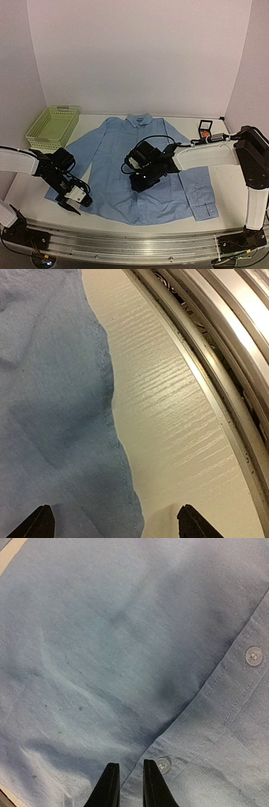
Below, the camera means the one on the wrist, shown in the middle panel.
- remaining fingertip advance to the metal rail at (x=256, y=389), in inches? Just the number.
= 1.7
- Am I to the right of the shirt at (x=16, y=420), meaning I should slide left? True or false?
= true
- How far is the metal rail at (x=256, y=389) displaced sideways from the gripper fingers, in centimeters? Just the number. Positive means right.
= 8.9
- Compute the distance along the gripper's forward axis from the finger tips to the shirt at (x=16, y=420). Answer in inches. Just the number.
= 2.0
